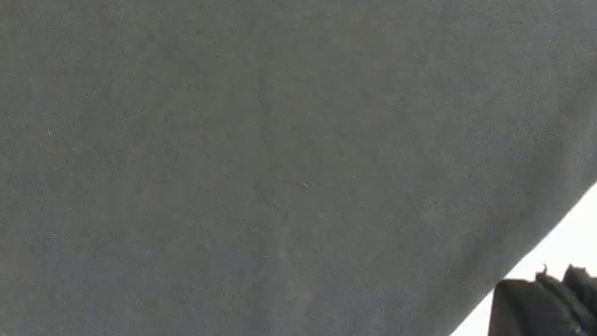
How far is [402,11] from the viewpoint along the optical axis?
26.8 centimetres

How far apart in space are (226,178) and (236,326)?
1.99 inches

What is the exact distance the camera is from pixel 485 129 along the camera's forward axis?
10.69 inches

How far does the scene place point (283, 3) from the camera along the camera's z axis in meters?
0.263

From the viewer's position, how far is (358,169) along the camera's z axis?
10.45 inches

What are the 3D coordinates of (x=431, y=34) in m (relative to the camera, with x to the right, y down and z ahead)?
(0.047, -0.047, 0.269)

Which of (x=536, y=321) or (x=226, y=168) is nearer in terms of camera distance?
(x=536, y=321)

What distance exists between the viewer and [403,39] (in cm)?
26.8

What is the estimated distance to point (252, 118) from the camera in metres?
0.261

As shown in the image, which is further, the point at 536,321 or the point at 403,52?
the point at 403,52

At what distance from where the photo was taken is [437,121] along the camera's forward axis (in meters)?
0.269

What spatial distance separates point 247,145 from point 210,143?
1.3 centimetres

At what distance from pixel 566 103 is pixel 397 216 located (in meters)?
0.073

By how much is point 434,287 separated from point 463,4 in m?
0.100

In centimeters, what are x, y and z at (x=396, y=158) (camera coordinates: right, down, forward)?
(3.4, -0.3, 26.7)

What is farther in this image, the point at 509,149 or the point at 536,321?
the point at 509,149

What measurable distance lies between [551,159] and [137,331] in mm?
156

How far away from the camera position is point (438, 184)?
0.883 ft

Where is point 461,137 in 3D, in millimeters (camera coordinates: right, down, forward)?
(57, -11, 270)

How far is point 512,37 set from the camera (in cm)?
27.3

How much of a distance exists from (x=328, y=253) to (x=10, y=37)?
13.0 cm
